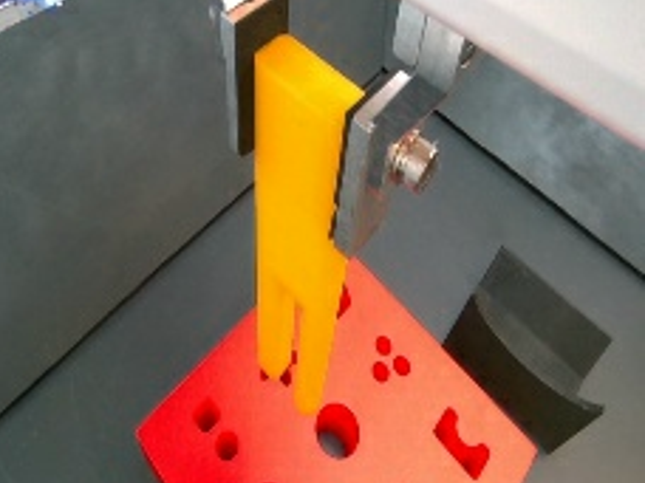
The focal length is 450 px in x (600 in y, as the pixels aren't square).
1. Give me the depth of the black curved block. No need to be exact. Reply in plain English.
Its depth is about 45 centimeters.
